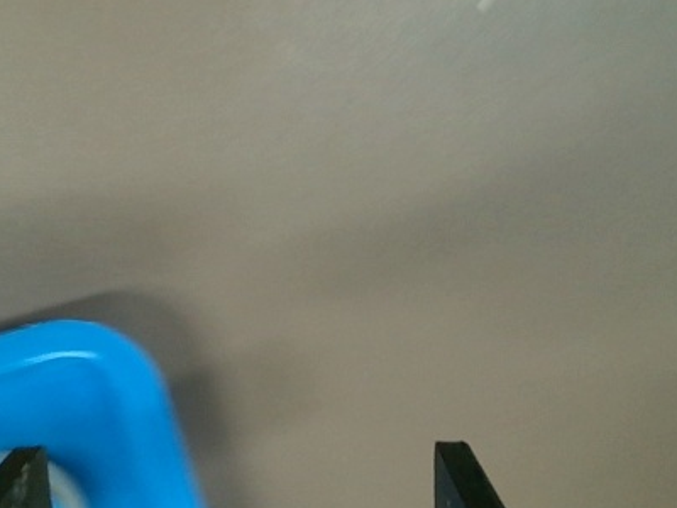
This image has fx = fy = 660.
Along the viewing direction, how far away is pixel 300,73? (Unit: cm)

27.3

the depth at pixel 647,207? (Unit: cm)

31.7

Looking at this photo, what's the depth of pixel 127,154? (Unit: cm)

26.4

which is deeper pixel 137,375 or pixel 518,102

pixel 518,102

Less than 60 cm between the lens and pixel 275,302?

yes

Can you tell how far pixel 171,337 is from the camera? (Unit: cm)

28.1

